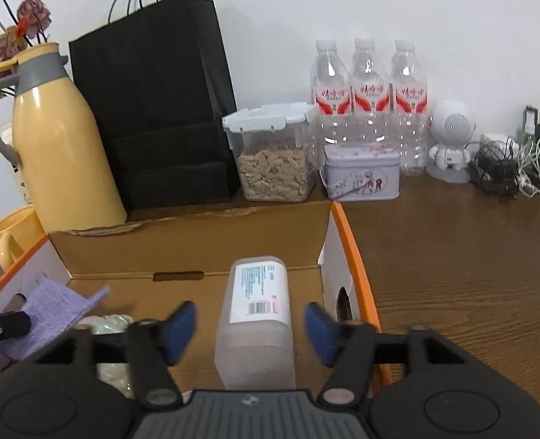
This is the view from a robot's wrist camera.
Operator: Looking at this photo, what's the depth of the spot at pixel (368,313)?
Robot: Approximately 14.2 centimeters
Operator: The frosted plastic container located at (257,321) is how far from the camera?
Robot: Approximately 15.4 centimeters
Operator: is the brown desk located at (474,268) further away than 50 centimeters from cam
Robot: No
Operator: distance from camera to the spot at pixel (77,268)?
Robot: Approximately 31.3 centimeters
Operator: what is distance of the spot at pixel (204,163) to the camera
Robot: Approximately 43.9 centimeters
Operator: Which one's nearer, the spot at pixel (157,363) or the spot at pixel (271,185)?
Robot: The spot at pixel (157,363)
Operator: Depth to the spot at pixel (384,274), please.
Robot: Approximately 27.4 centimeters
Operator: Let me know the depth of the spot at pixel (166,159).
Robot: Approximately 44.6 centimeters
